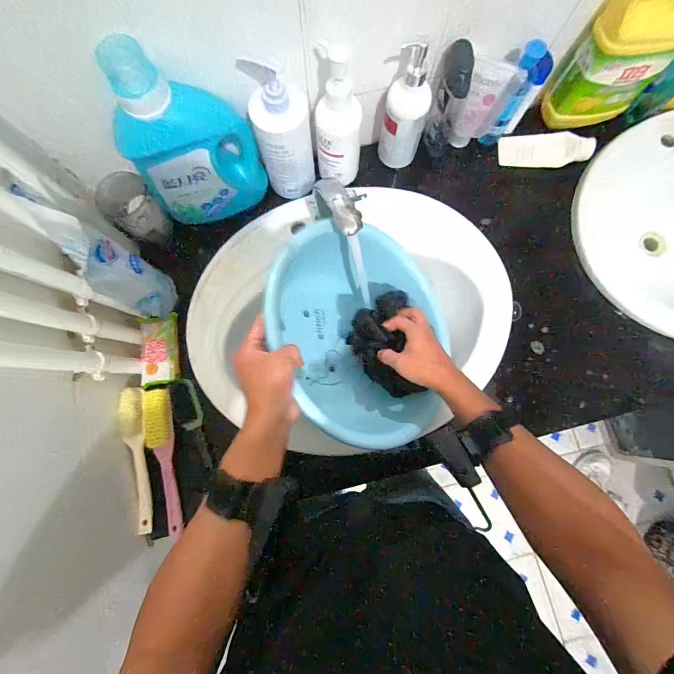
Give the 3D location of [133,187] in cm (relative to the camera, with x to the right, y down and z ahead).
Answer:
(-33.9, -24.9, 55.0)

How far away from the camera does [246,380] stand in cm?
35.4

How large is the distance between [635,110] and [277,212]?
2.177ft

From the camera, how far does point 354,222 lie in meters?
0.45

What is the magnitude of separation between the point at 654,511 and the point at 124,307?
1833mm

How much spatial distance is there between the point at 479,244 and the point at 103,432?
66.9 cm

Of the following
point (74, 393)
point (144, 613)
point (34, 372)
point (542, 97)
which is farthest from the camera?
point (542, 97)

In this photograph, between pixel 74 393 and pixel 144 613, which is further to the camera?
pixel 74 393

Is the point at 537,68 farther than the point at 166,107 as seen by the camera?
Yes

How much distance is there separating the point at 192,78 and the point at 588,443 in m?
1.68

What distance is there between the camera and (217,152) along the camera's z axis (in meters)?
0.47

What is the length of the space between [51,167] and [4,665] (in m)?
0.59

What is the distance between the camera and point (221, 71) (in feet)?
1.99

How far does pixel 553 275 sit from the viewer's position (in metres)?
0.60

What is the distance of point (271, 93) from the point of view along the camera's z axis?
16.80 inches

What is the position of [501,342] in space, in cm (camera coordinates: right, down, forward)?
(27.9, 1.0, 56.2)

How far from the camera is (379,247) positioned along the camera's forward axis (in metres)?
0.59

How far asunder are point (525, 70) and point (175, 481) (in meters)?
0.82

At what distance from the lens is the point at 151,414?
0.52 meters

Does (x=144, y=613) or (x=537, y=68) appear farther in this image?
(x=537, y=68)

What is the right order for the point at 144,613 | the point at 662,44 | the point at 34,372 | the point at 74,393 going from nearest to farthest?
the point at 144,613 → the point at 34,372 → the point at 74,393 → the point at 662,44

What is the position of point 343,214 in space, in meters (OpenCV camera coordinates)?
(0.008, -0.166, 0.447)

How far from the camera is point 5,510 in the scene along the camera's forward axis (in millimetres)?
330
